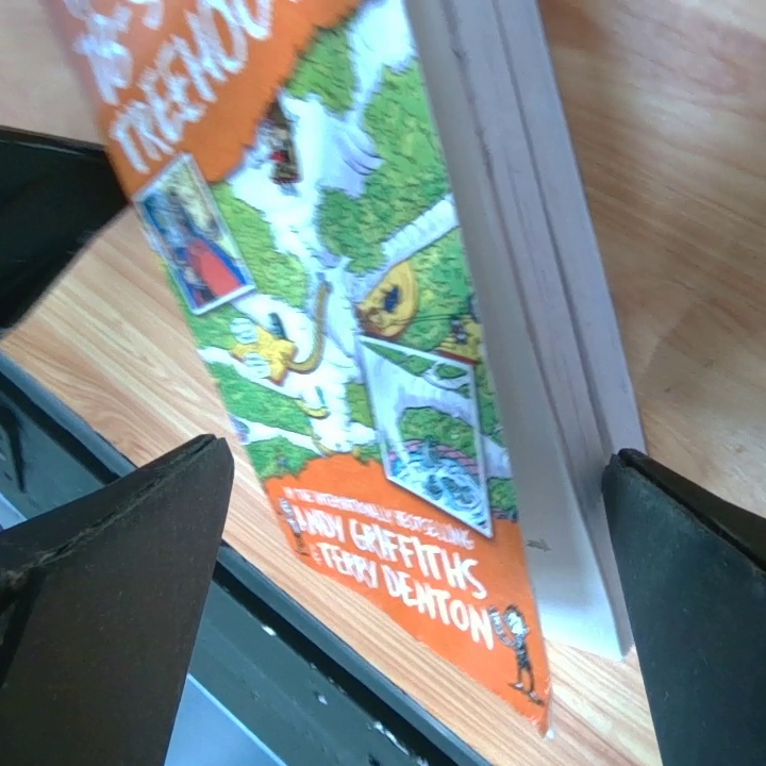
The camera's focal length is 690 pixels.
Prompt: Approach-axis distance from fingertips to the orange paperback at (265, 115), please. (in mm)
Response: 53 mm more.

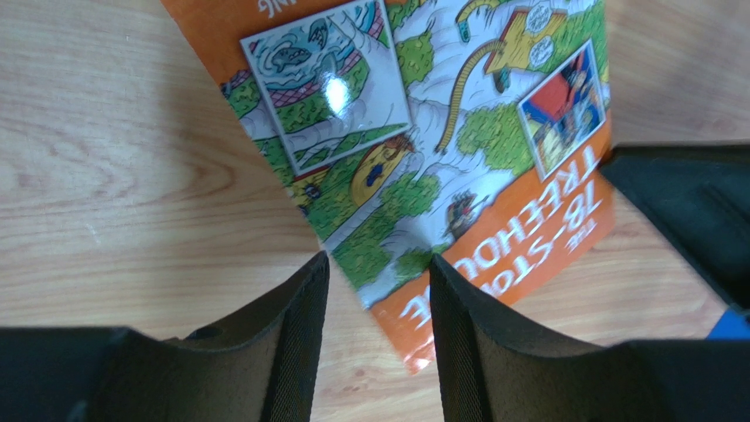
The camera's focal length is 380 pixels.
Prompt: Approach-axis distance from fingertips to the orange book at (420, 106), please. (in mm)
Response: 20 mm more.

